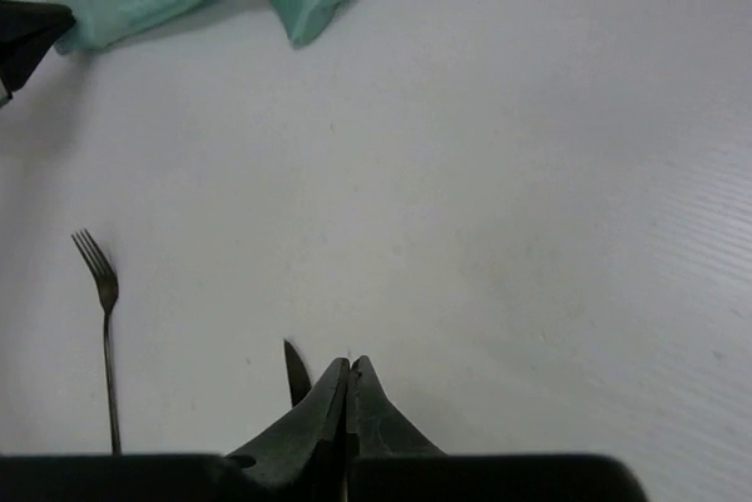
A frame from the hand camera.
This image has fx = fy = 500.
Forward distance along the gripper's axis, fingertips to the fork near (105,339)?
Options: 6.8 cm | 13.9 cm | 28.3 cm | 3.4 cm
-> 13.9 cm
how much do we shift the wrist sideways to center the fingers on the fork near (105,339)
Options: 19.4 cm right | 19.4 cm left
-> 19.4 cm left
